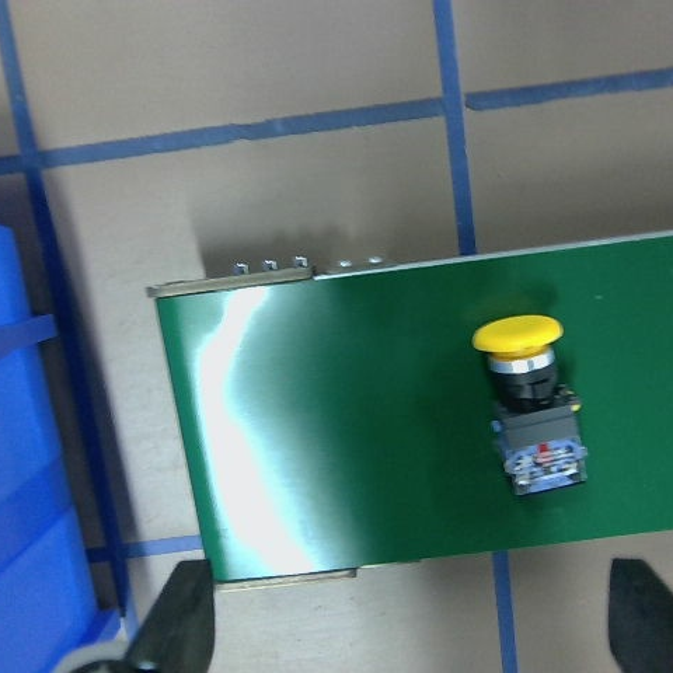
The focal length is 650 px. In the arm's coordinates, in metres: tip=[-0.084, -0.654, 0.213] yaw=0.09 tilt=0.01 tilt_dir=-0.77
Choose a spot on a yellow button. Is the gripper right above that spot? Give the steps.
Yellow button: pixel (532, 410)
Spot straight below the gripper: (391, 414)
Gap right in the image: about 0.066 m
Gap up in the image: about 0.005 m
Image right, in the arm's axes = (cos(yaw), sin(yaw)) = (cos(0.09), sin(0.09)) = (0.996, 0.090)
Image up, in the arm's axes = (-sin(yaw), cos(yaw)) = (-0.090, 0.996)
Move = gap right * image right + gap up * image up = 0.066 * (0.996, 0.090) + 0.005 * (-0.090, 0.996) = (0.065, 0.011) m
Target = tip + move = (-0.084, -0.654) + (0.065, 0.011) = (-0.019, -0.643) m
Length of the move = sqrt(0.065^2 + 0.011^2) = 0.066 m
Lined up (within 0.02 m)? 0.066 >= 0.02, so no
